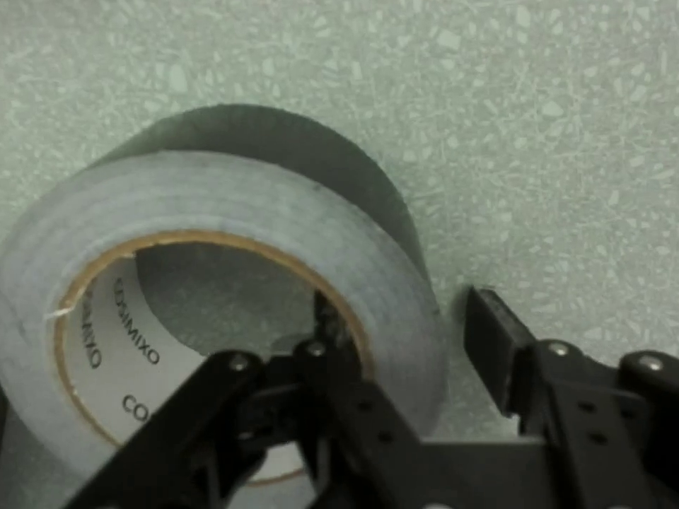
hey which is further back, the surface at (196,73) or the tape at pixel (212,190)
The surface at (196,73)
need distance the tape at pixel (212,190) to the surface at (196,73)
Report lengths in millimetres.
Around 56 mm
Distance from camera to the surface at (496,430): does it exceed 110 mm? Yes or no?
Yes
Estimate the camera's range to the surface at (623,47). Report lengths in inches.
Around 5.5 in
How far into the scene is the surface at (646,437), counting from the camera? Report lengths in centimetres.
Around 12.0 cm
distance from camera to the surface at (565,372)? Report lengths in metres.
Around 0.118 m
